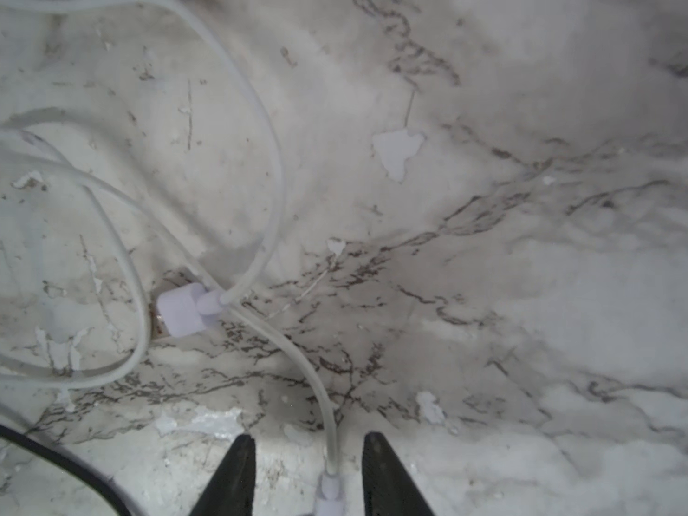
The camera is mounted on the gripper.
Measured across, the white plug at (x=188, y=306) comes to 2.1 centimeters.
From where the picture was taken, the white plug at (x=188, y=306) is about 10.4 centimeters away.
